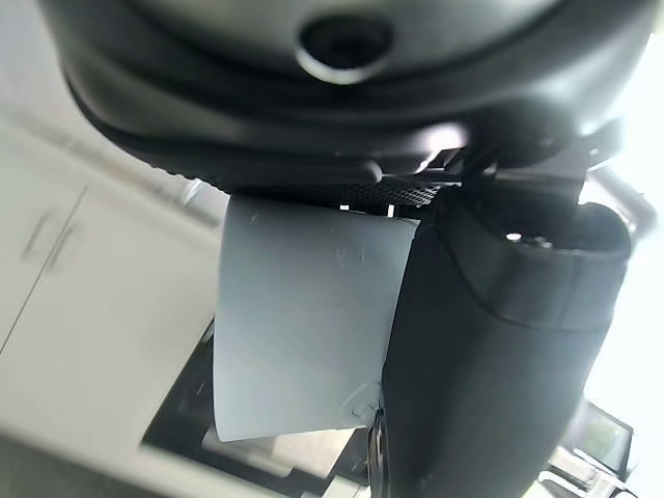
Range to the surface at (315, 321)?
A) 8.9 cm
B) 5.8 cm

A

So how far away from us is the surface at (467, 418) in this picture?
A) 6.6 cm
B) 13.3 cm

A

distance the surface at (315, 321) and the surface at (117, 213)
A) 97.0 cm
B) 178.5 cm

A

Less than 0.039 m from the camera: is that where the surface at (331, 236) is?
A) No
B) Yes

A

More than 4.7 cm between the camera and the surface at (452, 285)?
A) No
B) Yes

B

